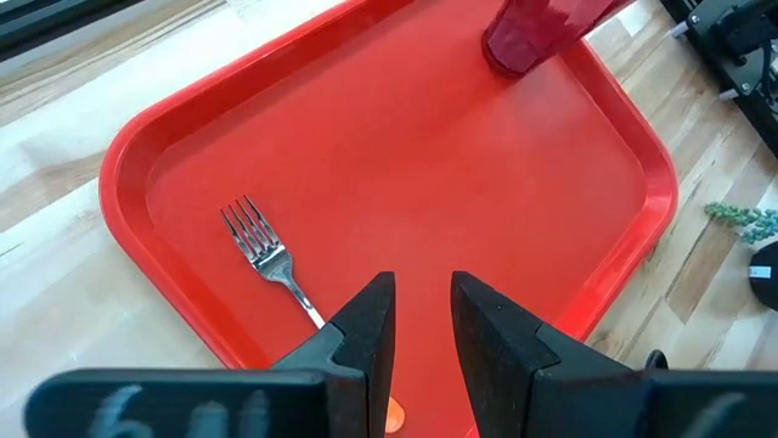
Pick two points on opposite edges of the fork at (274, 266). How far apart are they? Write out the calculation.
Real size ≈ 2.4 cm
Opposite edges: (262, 275), (289, 255)
Apparent size = sqrt((289 - 262)^2 + (275 - 255)^2) = 34 px
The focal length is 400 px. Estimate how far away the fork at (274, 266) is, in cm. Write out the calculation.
Depth = focal length * real size / apparent size = 400 * 2.4 / 34 = 28.2 cm
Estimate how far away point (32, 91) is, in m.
0.26
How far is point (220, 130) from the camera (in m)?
0.29
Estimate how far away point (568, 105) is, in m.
0.41
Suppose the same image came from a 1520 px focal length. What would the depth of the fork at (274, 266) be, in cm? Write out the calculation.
Depth = focal length * real size / apparent size = 1520 * 2.4 / 34 = 107.3 cm
